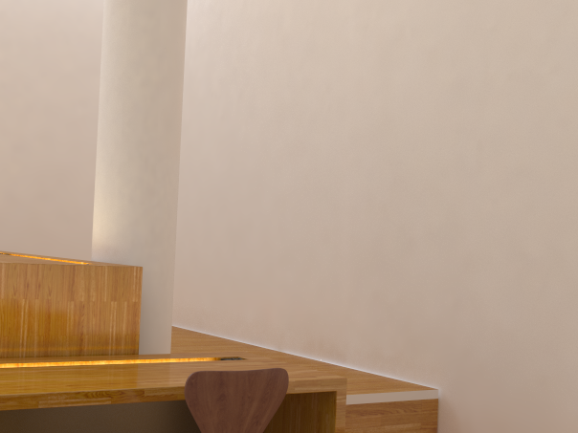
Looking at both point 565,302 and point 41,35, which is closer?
point 565,302

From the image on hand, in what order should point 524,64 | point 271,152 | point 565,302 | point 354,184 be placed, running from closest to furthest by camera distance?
point 565,302, point 524,64, point 354,184, point 271,152

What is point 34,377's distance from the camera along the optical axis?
2887mm

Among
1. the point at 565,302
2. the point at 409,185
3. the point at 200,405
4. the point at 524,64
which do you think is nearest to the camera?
the point at 200,405

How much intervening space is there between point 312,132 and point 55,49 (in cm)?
273

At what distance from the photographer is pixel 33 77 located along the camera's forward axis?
704 cm

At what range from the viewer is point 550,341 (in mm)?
4059

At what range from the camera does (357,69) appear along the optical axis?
211 inches

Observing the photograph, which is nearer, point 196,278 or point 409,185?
point 409,185

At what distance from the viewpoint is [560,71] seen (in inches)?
162

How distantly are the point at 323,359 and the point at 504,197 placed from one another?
5.72 feet

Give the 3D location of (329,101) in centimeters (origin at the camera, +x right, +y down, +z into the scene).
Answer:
(26, -75, 558)

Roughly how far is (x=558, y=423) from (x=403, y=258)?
130 cm

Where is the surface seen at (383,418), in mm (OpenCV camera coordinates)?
(481, 1036, 4393)

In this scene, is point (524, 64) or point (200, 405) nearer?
point (200, 405)

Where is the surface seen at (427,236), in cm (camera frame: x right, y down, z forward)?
(76, 11, 477)

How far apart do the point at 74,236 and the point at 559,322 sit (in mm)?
4482

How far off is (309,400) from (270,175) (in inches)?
114

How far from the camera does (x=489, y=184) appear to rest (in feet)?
14.5

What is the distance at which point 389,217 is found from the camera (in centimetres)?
504

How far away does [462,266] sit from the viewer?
4540mm

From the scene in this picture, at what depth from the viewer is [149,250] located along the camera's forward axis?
13.6ft

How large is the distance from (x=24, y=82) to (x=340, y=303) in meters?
3.45
